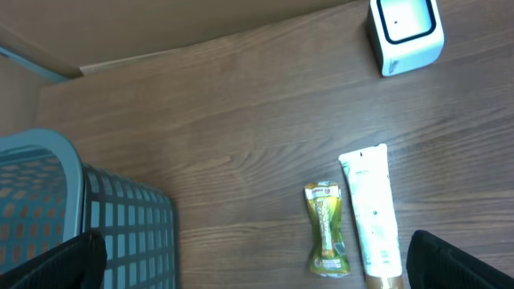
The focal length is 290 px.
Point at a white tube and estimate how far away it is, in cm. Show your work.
Position in the image: (366, 161)
Opposite edges: (356, 224), (395, 218)
Size in the image = sqrt((395 - 356)**2 + (224 - 218)**2) = 39 px
Actual size ~ 5.5 cm
Depth = focal length * actual size / size in the image = 290 * 5.5 / 39 = 40.9 cm
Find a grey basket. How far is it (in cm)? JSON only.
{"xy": [42, 198], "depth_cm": 48.9}
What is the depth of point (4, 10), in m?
0.532
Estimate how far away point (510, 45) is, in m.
0.457
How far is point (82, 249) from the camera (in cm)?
7.7
